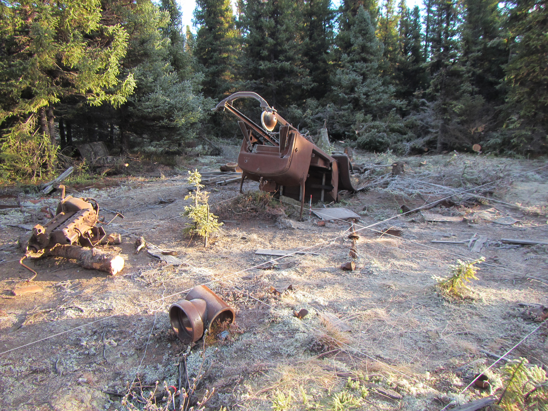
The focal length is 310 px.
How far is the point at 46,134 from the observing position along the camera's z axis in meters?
10.1

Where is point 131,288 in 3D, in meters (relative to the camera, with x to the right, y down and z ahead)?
(-1.63, 0.94, 3.54)

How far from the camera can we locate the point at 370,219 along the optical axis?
21.8 feet

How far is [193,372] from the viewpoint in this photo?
2250mm

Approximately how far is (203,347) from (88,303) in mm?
1548

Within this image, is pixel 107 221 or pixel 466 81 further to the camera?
pixel 466 81

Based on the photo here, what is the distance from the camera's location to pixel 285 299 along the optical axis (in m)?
3.17

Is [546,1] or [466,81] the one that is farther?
[466,81]

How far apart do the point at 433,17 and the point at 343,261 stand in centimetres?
1881

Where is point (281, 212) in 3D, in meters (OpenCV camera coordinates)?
(0.15, 0.15, 6.38)

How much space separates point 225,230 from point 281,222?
110 cm

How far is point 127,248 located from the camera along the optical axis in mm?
4750

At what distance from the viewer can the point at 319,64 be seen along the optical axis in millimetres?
22391

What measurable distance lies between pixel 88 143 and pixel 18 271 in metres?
10.2

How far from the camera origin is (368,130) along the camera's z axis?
17828 mm

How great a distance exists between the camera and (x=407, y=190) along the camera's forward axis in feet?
26.2

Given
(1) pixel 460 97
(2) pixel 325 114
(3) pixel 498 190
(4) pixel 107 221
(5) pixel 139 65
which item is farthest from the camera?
(2) pixel 325 114

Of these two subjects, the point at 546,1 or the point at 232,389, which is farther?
the point at 546,1

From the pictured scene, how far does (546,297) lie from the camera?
3152 mm

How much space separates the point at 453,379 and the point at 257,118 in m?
21.9

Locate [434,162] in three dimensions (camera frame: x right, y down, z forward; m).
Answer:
(6.35, -1.69, 12.27)

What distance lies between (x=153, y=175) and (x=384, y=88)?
1461cm

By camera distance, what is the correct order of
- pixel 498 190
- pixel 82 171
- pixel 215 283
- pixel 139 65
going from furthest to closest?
pixel 139 65 → pixel 82 171 → pixel 498 190 → pixel 215 283
